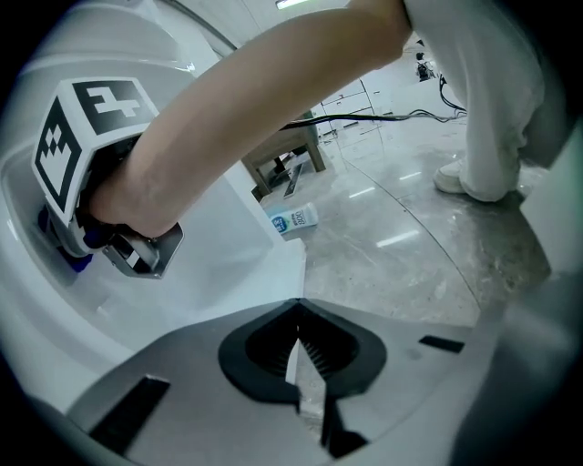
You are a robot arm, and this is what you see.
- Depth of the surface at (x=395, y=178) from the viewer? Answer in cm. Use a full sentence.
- The image puts the surface at (x=395, y=178) at a depth of 37.2 centimeters.
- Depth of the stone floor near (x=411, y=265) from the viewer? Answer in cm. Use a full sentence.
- The image puts the stone floor near (x=411, y=265) at a depth of 18.1 centimeters.
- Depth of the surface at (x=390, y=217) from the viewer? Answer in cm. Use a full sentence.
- The image puts the surface at (x=390, y=217) at a depth of 27.7 centimeters.
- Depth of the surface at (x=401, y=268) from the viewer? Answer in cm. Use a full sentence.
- The image puts the surface at (x=401, y=268) at a depth of 18.9 centimeters.
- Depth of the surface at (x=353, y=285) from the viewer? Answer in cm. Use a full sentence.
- The image puts the surface at (x=353, y=285) at a depth of 21.3 centimeters.
